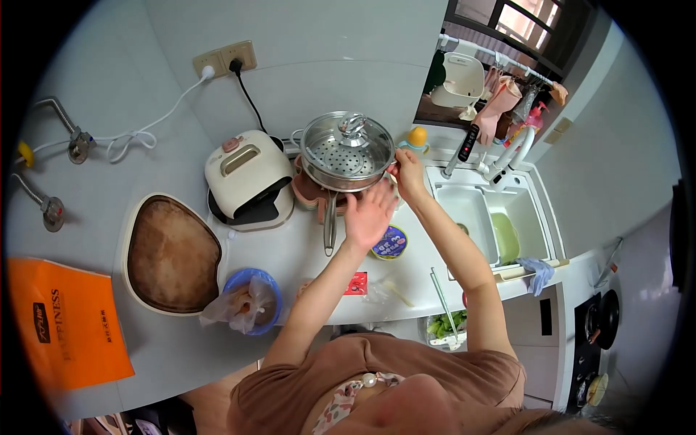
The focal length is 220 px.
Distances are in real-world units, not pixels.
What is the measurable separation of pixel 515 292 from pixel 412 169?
631mm

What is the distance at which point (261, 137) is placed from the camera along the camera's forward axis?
1.874 feet

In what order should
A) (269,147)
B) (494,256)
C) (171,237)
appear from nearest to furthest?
(171,237), (269,147), (494,256)

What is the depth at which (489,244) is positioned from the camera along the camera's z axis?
762 mm

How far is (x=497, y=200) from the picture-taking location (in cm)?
113.0

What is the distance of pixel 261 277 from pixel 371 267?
318 millimetres

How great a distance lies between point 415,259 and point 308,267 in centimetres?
33.0

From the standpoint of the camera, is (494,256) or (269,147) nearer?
(269,147)

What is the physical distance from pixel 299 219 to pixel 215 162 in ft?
1.06

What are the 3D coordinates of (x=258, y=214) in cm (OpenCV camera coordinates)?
(-23.8, -5.1, 56.5)

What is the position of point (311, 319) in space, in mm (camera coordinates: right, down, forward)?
(-68, 161, 395)

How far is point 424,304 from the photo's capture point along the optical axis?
62.1 cm

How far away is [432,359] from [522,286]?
2.094 feet

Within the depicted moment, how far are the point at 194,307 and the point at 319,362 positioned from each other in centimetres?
40.6

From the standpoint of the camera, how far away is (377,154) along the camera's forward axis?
1.617ft

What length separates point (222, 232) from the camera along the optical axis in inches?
26.25

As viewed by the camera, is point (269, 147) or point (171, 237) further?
point (269, 147)

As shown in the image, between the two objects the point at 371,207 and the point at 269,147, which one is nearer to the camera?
the point at 371,207

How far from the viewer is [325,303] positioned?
0.41 m

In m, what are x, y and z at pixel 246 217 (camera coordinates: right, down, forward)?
(-0.273, -0.045, 0.562)

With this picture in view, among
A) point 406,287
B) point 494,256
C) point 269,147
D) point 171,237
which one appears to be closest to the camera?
point 171,237

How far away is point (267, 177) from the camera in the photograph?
0.51 meters

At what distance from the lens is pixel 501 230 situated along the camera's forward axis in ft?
2.90
